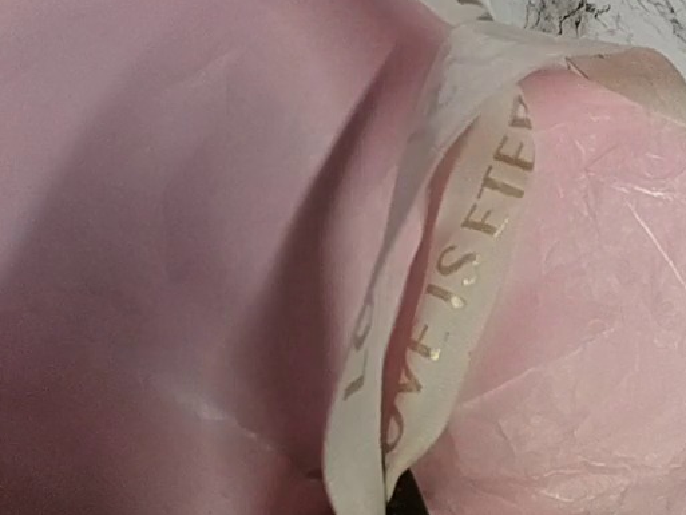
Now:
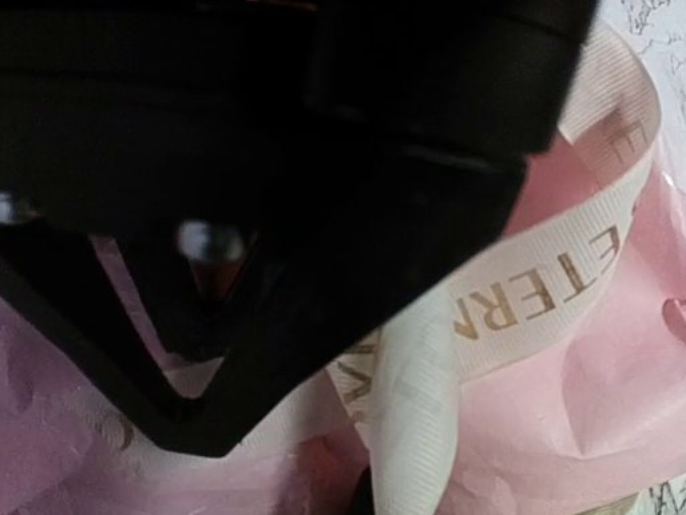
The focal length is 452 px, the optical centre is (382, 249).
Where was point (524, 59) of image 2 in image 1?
moved
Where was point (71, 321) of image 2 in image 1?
moved
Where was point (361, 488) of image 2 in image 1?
on the gripper
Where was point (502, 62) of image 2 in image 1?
moved
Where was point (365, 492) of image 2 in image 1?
on the gripper
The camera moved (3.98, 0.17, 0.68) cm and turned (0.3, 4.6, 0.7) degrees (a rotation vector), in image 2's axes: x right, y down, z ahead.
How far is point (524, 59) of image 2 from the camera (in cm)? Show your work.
In image 1: it moved, so can't triangulate
Depth: about 2.8 cm
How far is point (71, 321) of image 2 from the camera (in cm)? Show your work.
In image 1: it moved, so can't triangulate
Depth: about 4.8 cm
